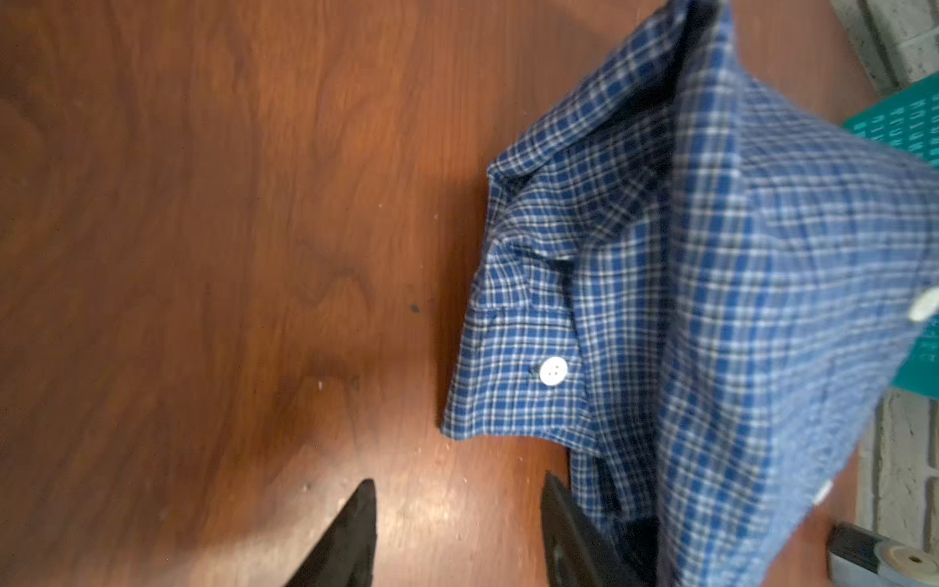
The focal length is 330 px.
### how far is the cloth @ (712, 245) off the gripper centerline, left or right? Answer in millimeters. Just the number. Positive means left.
-65

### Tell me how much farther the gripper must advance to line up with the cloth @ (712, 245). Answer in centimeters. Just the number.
2.0

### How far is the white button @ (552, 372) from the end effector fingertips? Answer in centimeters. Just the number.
5.7

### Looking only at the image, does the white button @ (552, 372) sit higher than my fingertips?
yes

